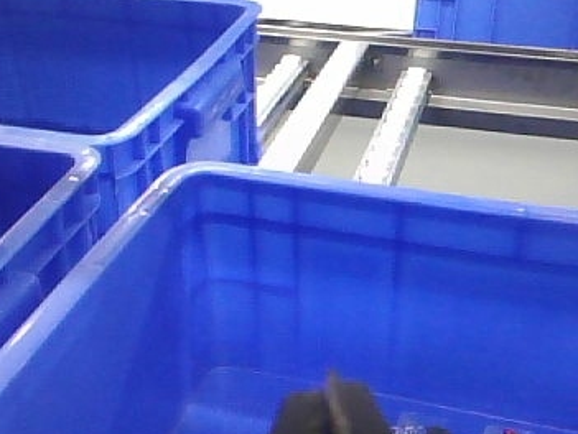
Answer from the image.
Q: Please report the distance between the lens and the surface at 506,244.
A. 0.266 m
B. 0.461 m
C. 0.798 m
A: B
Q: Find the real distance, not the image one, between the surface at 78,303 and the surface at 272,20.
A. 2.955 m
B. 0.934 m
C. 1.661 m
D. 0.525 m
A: B
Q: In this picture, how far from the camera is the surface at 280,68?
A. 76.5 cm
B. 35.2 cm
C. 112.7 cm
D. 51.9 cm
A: C
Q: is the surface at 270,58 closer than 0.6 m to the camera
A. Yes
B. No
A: B
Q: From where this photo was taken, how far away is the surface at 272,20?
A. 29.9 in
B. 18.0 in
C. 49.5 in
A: C
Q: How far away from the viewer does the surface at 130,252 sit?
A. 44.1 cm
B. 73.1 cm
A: A
